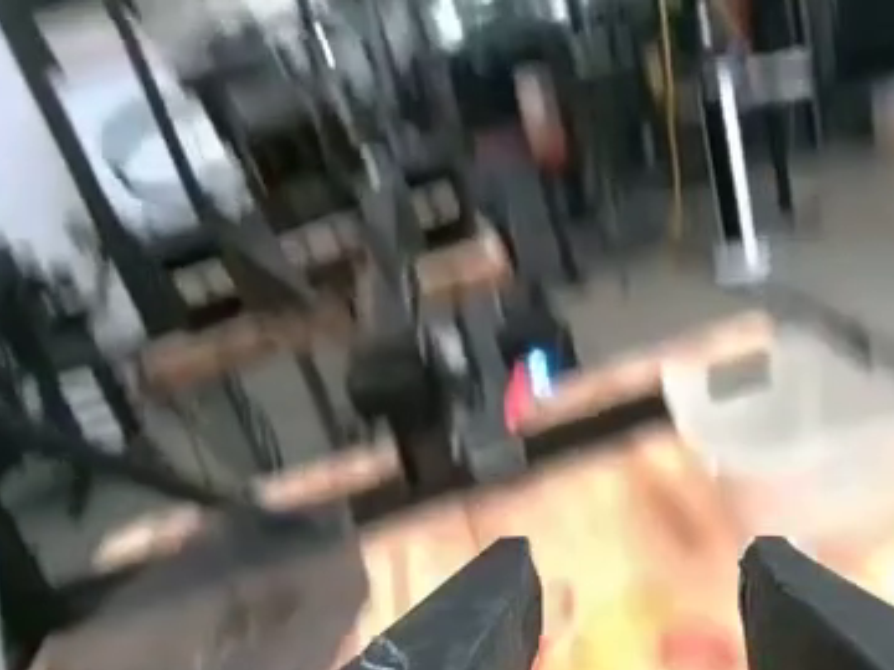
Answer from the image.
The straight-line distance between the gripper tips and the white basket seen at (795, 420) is 408 millimetres.
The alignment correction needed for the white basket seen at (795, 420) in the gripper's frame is 126 millimetres right and 107 millimetres down.
